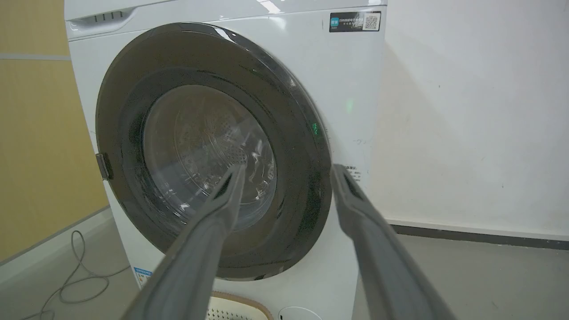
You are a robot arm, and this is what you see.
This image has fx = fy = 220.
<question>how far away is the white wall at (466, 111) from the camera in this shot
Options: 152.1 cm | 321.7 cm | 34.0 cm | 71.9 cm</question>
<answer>71.9 cm</answer>
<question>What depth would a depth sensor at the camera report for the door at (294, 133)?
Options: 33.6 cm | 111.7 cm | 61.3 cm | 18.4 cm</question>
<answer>33.6 cm</answer>
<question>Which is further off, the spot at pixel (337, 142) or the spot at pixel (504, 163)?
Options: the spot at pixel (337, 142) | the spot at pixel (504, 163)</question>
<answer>the spot at pixel (504, 163)</answer>
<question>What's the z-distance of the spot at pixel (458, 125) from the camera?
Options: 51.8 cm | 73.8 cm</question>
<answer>73.8 cm</answer>
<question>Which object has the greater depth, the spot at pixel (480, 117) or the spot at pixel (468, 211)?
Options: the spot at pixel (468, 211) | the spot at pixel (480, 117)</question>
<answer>the spot at pixel (468, 211)</answer>
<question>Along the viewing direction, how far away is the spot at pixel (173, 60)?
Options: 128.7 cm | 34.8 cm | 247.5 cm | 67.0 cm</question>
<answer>34.8 cm</answer>
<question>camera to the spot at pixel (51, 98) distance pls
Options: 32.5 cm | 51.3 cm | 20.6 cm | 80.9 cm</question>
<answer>80.9 cm</answer>
